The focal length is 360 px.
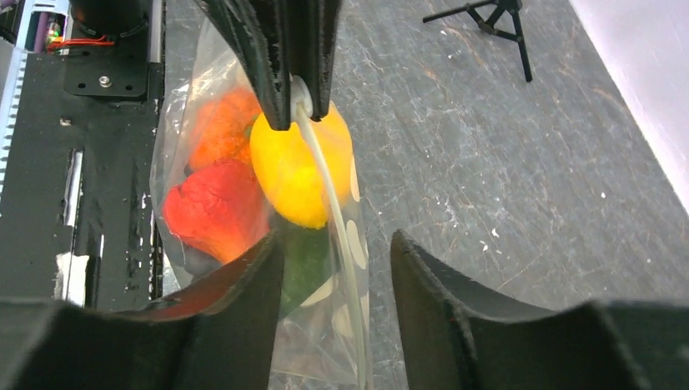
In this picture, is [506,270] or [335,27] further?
[506,270]

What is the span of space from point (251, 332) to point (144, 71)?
36.9cm

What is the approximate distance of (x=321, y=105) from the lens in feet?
0.414

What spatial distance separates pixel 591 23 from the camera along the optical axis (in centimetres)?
67.0

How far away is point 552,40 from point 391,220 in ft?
1.582

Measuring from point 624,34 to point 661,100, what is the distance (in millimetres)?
139

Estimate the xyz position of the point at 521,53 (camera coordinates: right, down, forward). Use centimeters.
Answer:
(26.5, -21.2, 53.8)

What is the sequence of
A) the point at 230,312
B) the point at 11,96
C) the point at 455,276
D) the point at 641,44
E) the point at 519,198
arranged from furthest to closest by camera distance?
the point at 641,44
the point at 519,198
the point at 11,96
the point at 455,276
the point at 230,312

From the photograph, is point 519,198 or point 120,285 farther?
point 519,198

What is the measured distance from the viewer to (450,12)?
532 millimetres

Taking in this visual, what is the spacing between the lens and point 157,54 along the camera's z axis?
38.6 cm

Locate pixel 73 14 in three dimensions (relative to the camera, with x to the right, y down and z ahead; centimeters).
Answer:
(-27.0, -18.0, 35.4)

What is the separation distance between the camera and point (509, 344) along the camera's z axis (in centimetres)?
4.7

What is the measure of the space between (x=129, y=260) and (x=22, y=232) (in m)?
0.083

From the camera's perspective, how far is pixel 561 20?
0.652 meters

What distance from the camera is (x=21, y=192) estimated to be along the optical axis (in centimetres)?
29.4

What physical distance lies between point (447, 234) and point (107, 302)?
0.327m

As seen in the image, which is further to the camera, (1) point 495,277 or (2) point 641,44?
(2) point 641,44

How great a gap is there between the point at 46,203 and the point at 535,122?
57.7 centimetres

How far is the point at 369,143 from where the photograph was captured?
419 millimetres

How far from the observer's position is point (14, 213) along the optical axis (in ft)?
0.942

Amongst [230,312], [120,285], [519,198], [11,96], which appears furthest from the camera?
[519,198]

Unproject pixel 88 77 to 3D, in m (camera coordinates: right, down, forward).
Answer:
(-0.249, -0.115, 0.346)
